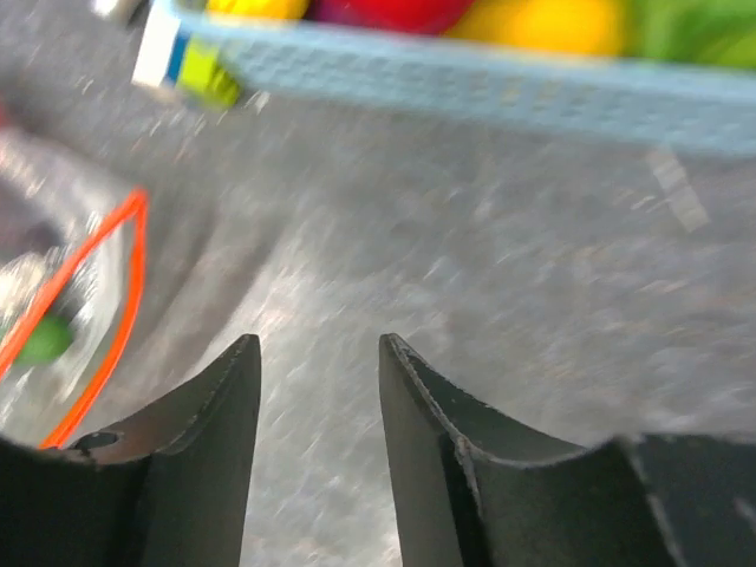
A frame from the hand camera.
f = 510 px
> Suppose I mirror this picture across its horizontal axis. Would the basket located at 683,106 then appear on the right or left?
right
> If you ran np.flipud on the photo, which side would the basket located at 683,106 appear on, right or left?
right
